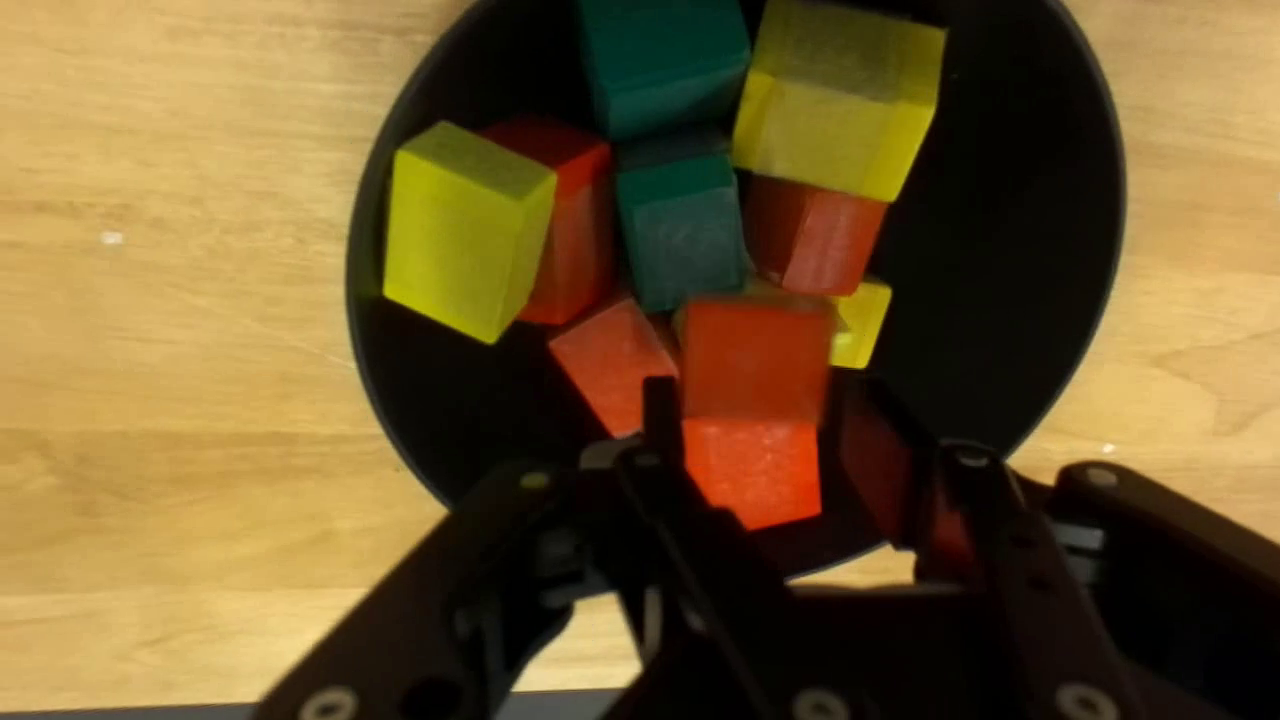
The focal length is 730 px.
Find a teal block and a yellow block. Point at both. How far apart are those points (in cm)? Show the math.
Teal block: pixel (664, 46), depth: about 15.2 cm
Yellow block: pixel (473, 193), depth: about 14.0 cm
Gap across the image: about 5.0 cm
Depth gap = 15.2 - 14.0 = 1.2 cm
Distance = sqrt(gap across the image^2 + depth gap^2) = sqrt(5.0^2 + 1.2^2) = 5.1 cm
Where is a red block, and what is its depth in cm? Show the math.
Pixel: (575, 271)
Opposite edges: (541, 118), (579, 312)
Span in the image = sqrt((579 - 541)^2 + (312 - 118)^2) = 198 px
Real span: about 4.6 cm
Distance from the camera = focal length * real span / span in the image = 730 * 4.6 / 198 = 17.0 cm
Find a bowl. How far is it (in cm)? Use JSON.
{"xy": [997, 251], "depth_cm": 19.0}
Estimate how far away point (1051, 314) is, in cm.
17.9
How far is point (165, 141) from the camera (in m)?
0.189
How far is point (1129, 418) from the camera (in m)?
0.284
